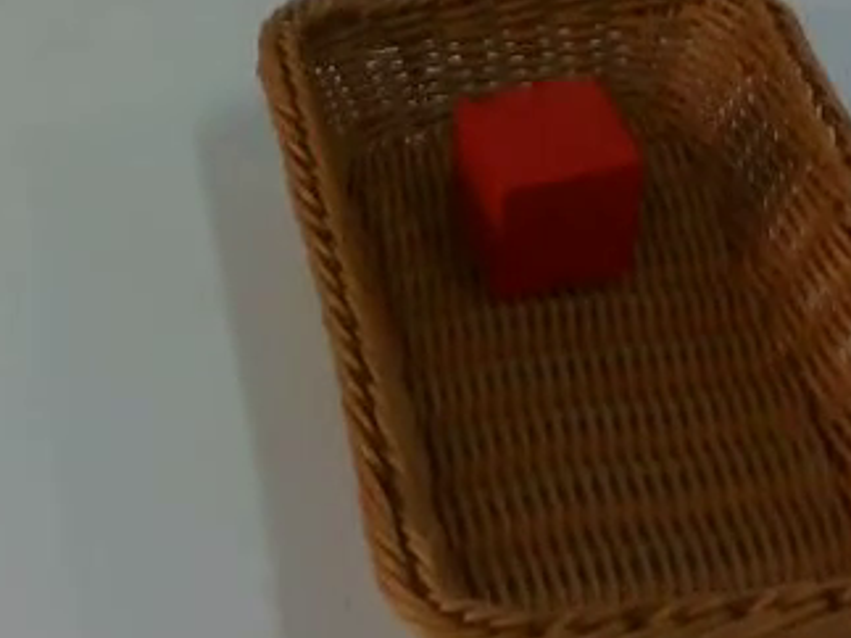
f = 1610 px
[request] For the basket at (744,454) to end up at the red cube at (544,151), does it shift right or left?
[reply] left
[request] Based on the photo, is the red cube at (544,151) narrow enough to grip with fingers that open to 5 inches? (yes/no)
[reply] yes
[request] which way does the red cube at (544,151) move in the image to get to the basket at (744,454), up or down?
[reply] down
